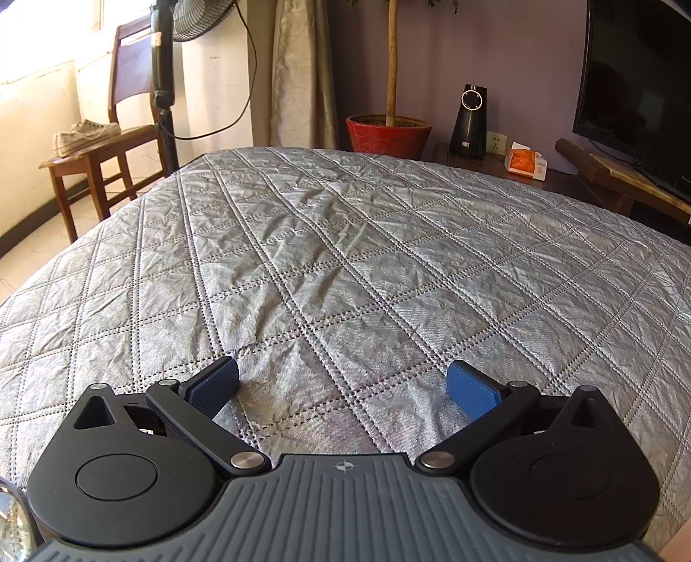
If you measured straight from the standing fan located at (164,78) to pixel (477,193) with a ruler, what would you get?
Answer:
A string stretched from the standing fan located at (164,78) to pixel (477,193) would measure 80.6 centimetres.
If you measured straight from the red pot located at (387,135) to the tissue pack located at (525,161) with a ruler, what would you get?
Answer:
A string stretched from the red pot located at (387,135) to the tissue pack located at (525,161) would measure 42.7 centimetres.
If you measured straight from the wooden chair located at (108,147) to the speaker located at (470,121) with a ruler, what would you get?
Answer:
A string stretched from the wooden chair located at (108,147) to the speaker located at (470,121) would measure 110.2 centimetres.
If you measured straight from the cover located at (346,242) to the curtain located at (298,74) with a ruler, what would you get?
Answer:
A string stretched from the cover located at (346,242) to the curtain located at (298,74) would measure 83.5 centimetres.
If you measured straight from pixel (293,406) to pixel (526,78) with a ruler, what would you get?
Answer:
A string stretched from pixel (293,406) to pixel (526,78) would measure 126.7 centimetres.
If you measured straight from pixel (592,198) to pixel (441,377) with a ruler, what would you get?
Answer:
A string stretched from pixel (592,198) to pixel (441,377) would measure 100.0 centimetres.
